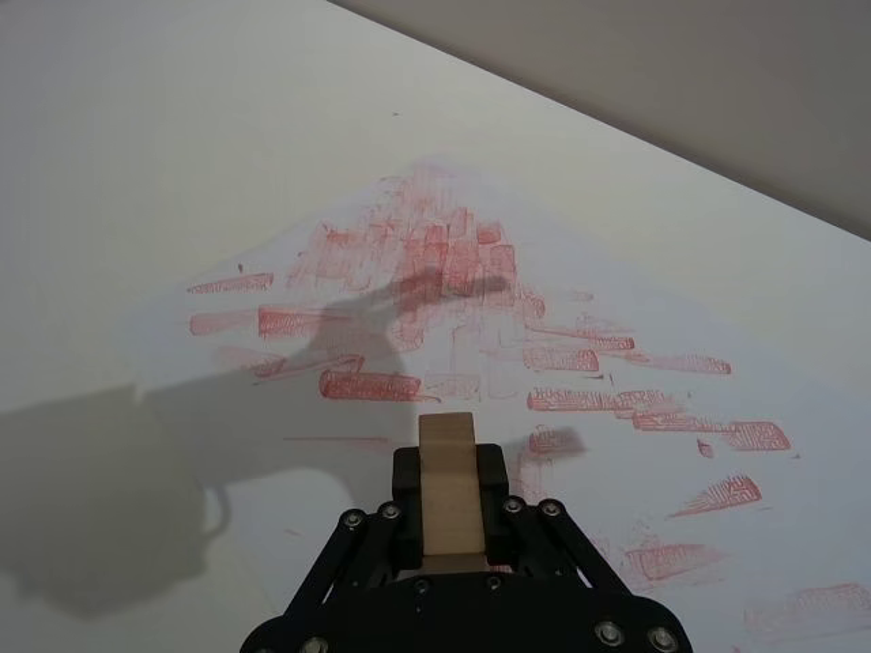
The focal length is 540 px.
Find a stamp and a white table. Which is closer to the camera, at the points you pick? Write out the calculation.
Stamp: pixel (445, 437), depth ≈ 16.2 cm
White table: pixel (162, 121), depth ≈ 35.3 cm
Comparison: 16.2 < 35.3
Closer to the camera: stamp
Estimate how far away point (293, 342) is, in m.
0.235
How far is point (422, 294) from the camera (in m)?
0.250
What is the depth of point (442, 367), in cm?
22.5
